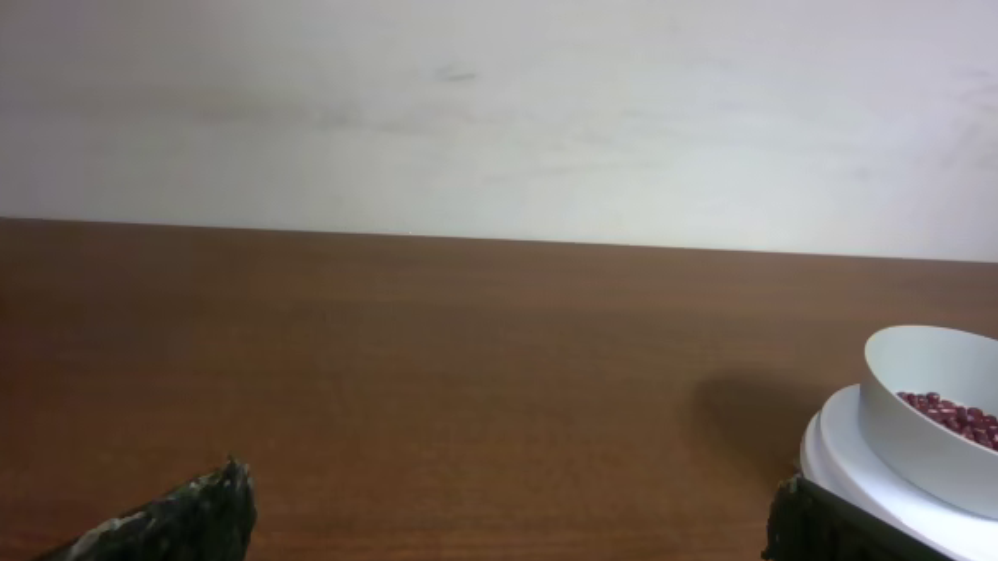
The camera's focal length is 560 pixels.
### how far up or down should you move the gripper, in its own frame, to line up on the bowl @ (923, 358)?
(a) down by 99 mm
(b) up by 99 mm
a

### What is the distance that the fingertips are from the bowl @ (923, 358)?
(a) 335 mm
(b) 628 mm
a

